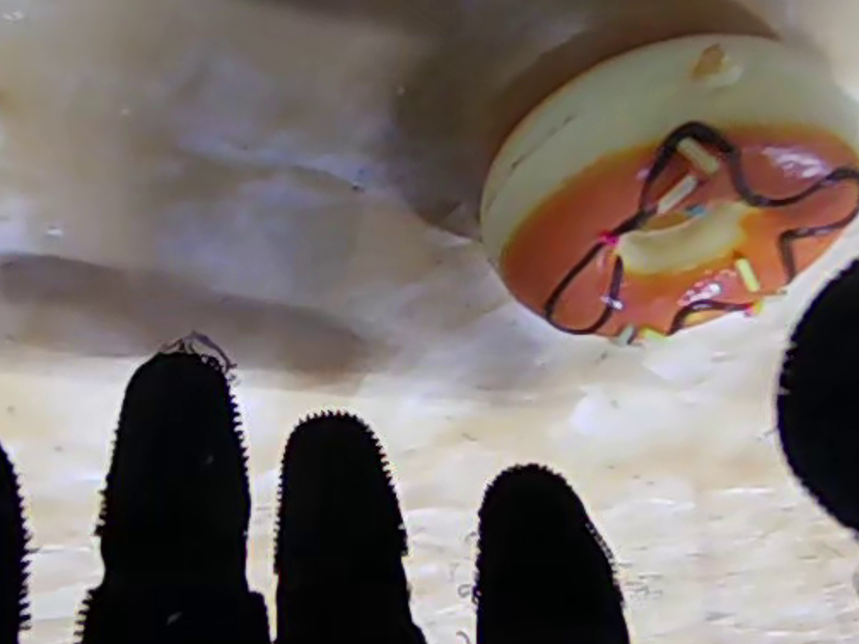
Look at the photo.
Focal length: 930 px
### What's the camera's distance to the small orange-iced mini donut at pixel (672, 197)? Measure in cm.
From the viewpoint of this photo, the small orange-iced mini donut at pixel (672, 197) is 10.7 cm away.

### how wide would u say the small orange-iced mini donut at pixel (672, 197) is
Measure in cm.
In reality, the small orange-iced mini donut at pixel (672, 197) is 4.5 cm wide.

